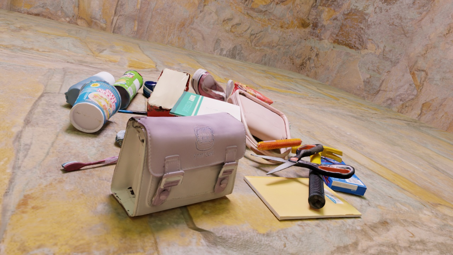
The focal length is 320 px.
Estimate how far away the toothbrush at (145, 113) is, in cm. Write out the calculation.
Opposite edges: (118, 110), (176, 116)
Real size across the view ≈ 16.2 cm
Size in pixels = sqrt((176 - 118)^2 + (116 - 110)^2) = 58 px
Depth = focal length * real size / size in pixels = 320 * 16.2 / 58 = 89.4 cm
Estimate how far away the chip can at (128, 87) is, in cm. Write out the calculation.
Opposite edges: (142, 76), (119, 108)
Real size across the view ≈ 11.8 cm
Size in pixels = sqrt((142 - 119)^2 + (108 - 76)^2) = 39 px
Depth = focal length * real size / size in pixels = 320 * 11.8 / 39 = 96.8 cm
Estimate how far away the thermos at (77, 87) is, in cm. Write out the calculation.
Opposite edges: (65, 99), (112, 75)
Real size across the view ≈ 14.4 cm
Size in pixels = sqrt((112 - 65)^2 + (99 - 75)^2) = 53 px
Depth = focal length * real size / size in pixels = 320 * 14.4 / 53 = 86.9 cm
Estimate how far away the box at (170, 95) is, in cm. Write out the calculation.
Opposite edges: (179, 71), (156, 116)
Real size across the view ≈ 13.9 cm
Size in pixels = sqrt((179 - 156)^2 + (116 - 71)^2) = 51 px
Depth = focal length * real size / size in pixels = 320 * 13.9 / 51 = 87.2 cm
